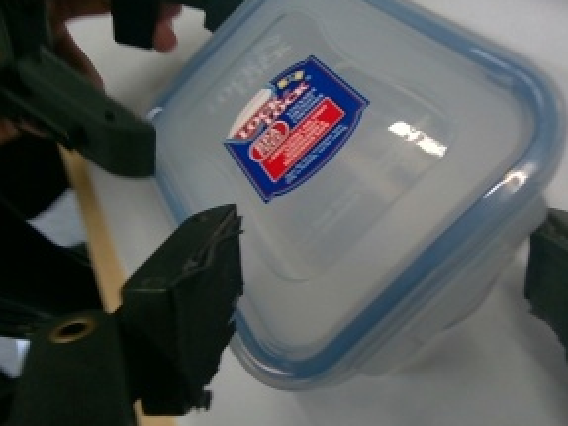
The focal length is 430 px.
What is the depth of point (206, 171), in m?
0.127
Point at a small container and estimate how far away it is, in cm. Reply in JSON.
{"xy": [349, 119], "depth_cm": 10.9}
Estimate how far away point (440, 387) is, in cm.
12.4
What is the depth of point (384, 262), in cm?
9.2
